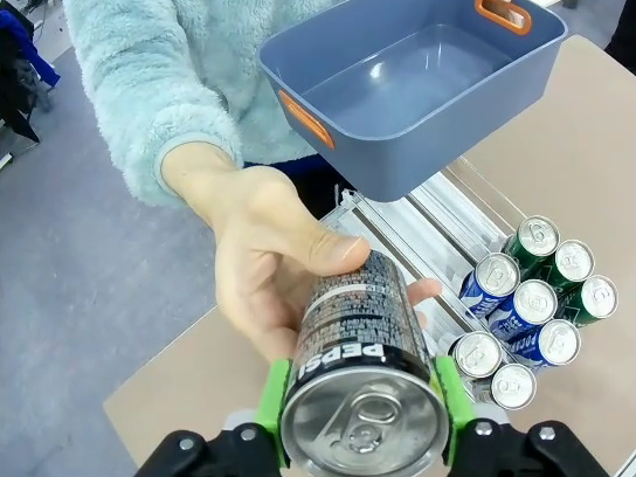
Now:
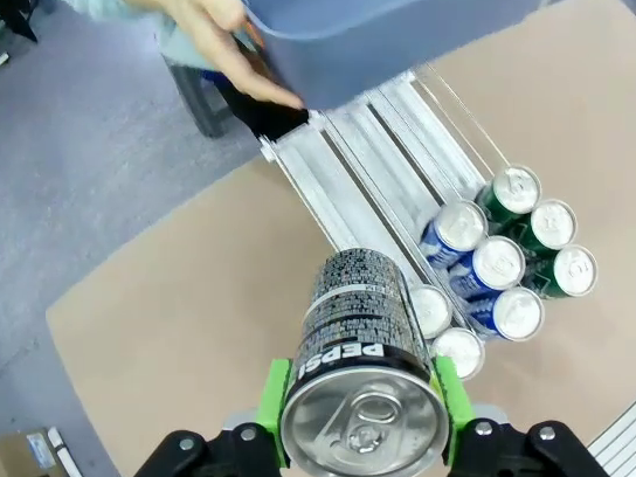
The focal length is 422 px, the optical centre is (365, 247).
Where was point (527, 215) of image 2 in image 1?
[551, 257]
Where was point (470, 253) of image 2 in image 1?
[509, 297]
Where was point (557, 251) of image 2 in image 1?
[581, 283]
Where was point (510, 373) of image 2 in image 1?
[555, 400]
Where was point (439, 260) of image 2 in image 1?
[480, 309]
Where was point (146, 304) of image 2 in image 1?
[209, 387]
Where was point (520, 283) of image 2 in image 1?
[555, 317]
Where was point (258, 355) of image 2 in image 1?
hidden
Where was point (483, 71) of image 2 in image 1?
[486, 136]
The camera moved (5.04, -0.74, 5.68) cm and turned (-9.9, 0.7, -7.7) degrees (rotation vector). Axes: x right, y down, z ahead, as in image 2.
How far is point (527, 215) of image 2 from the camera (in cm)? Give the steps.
Same point in image 1: (551, 257)
Lens distortion: too large to triangulate
Depth by eye ≈ 41.2 cm
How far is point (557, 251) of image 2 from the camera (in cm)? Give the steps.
Same point in image 1: (581, 283)
Lens distortion: too large to triangulate
Depth by eye ≈ 40.1 cm
